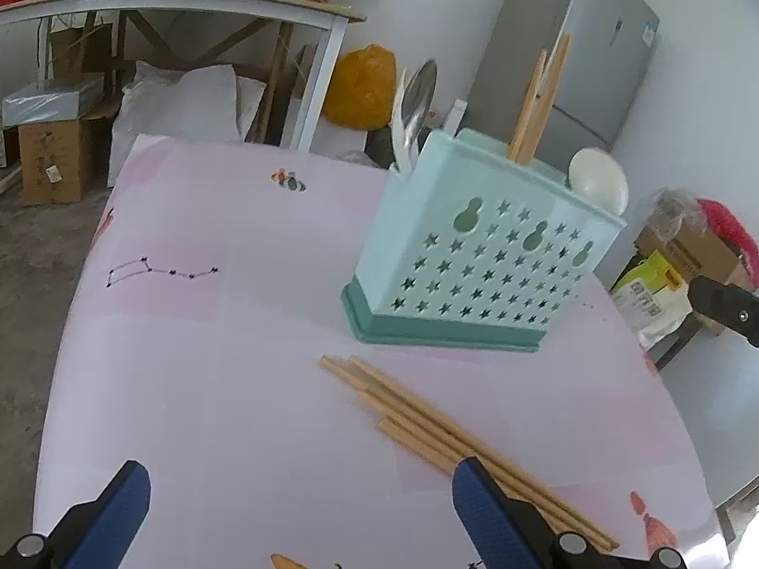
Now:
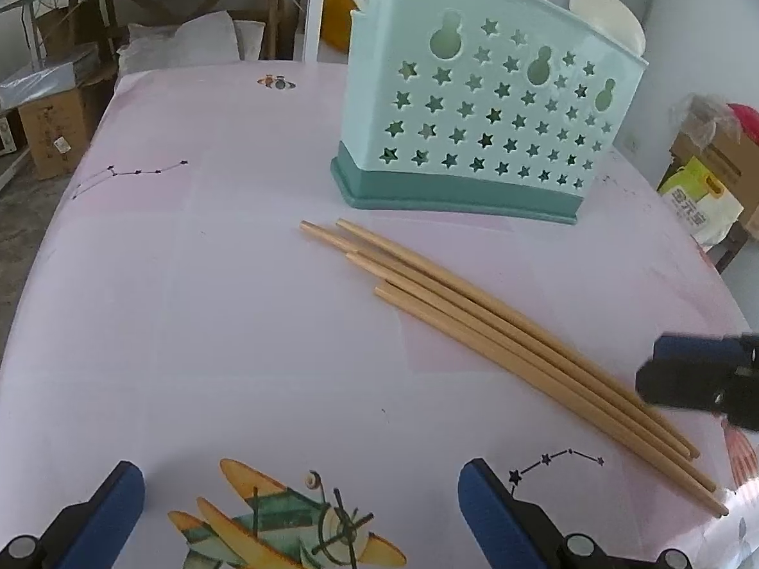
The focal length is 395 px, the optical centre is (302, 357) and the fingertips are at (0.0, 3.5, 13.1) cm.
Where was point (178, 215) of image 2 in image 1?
[209, 328]
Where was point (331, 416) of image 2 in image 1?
[348, 524]
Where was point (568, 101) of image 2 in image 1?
[550, 261]
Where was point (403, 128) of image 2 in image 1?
[415, 284]
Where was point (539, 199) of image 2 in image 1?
[509, 335]
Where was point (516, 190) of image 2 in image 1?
[492, 329]
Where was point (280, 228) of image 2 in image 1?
[300, 357]
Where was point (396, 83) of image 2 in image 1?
[418, 250]
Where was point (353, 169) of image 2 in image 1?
[365, 309]
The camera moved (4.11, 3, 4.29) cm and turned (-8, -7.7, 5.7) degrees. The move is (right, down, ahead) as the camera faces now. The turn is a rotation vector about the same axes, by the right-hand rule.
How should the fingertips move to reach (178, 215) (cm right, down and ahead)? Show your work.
In image 1: (209, 328)
Lens distortion: too large to triangulate
Estimated depth ≈ 18.9 cm
Right of the camera ≈ -6.5 cm
Down from the camera ≈ -7.4 cm
From the fingertips = (right, down, depth) - fingertips = (-6.5, -7.4, 18.9) - (0.0, 3.5, 13.1) = (-6.5, -10.9, 5.8) cm
Between the fingers? no
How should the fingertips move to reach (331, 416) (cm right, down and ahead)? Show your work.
In image 1: (348, 524)
Lens distortion: small
With the camera's turn undone = (348, 524) rotated by (8, 7.7, -5.7) degrees = (413, 458)
Shift in x = 413 - 331 = 82 px
Pixels from centre = 413 - 302 = 111 px
Depth = (focal length * move right - pixels from centre * move ahead) / shift = (395 * 4.11 - 111 * 4.29) / 82 = (1623.45 - 476.19) / 82 = 1147.26 / 82 = 14.0 cm
Right of the camera = (x - centre x) * depth / focal length = (331 - 302) * 14.0 / 395 = 1.0 cm
Down from the camera = (y - centre y) * depth / focal length = (416 - 357) * 14.0 / 395 = 2.1 cm
From the fingertips = (right, down, depth) - fingertips = (1.0, 2.1, 14.0) - (0.0, 3.5, 13.1) = (1.0, -1.4, 0.9) cm
Between the fingers? maybe
